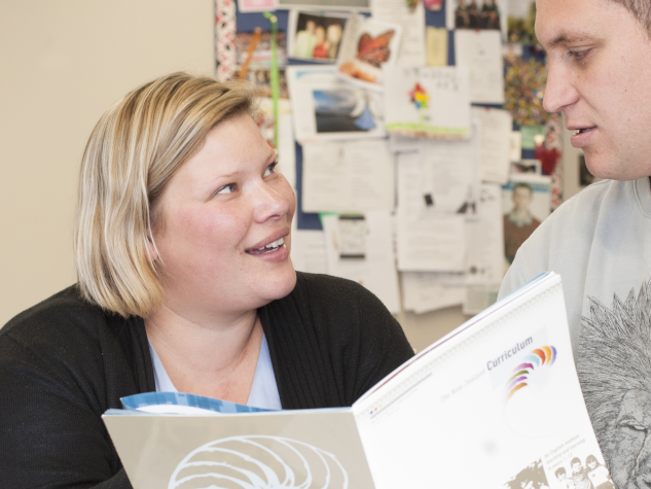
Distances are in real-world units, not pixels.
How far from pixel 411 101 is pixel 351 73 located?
0.67ft

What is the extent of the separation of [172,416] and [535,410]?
0.96 ft

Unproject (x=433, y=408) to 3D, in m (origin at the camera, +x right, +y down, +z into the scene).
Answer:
(0.08, 0.12, 0.84)

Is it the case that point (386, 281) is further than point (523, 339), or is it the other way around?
point (386, 281)

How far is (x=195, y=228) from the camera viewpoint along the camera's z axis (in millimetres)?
1490

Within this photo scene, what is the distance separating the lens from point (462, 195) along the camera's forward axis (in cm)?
348

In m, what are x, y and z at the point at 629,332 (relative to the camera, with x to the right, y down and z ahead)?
(0.36, 0.10, 1.29)

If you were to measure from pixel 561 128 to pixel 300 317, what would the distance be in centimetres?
220

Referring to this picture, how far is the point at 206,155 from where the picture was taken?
150cm

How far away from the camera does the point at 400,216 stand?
3435mm

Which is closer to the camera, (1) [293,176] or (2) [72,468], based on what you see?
(2) [72,468]

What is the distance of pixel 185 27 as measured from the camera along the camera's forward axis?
335 centimetres

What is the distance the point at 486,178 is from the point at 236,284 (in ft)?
7.03

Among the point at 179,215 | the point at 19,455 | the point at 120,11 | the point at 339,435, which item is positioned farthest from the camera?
the point at 120,11

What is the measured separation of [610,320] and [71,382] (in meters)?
0.64

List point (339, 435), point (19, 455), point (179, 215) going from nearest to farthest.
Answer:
point (339, 435) → point (19, 455) → point (179, 215)

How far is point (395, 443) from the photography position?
2.72 feet

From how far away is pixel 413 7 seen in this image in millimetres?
3467

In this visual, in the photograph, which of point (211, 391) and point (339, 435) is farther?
point (211, 391)

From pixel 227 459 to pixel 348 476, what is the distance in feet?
0.33

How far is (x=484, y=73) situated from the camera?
351 cm

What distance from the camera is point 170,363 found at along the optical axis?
5.01 feet

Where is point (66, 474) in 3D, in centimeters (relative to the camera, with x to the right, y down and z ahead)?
(-28, 25, 121)
